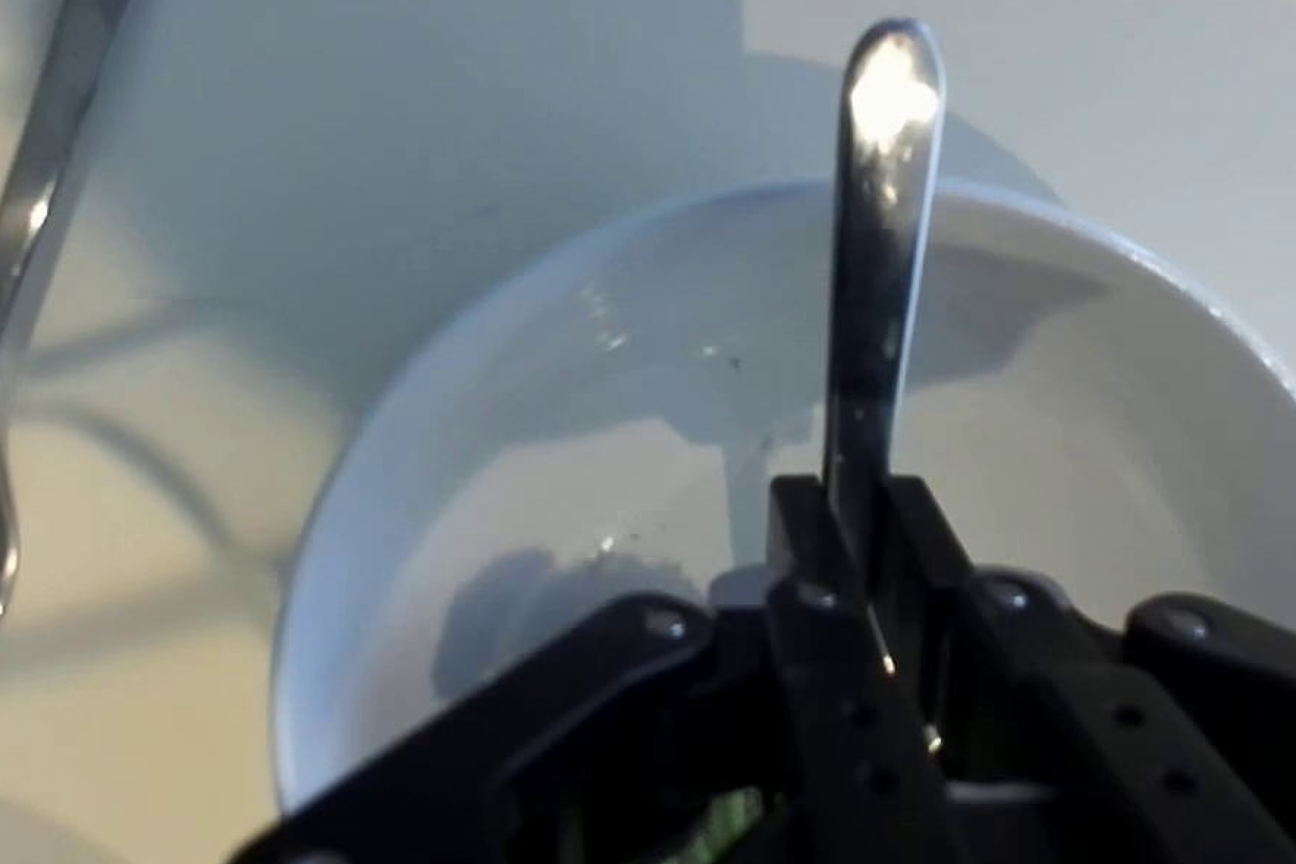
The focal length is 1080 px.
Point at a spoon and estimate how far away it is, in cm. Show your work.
Pixel: (879, 223)
Edges: (832, 291), (916, 301)
Size in pixels = √((916 − 832)² + (301 − 291)²) = 85 px
Real size ≈ 1.2 cm
Depth = focal length × real size / size in pixels = 1080 × 1.2 / 85 = 15.2 cm
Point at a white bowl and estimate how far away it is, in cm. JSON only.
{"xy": [1229, 486], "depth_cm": 20.1}
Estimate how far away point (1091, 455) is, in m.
0.216
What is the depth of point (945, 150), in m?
0.214
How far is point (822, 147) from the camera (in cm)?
21.3
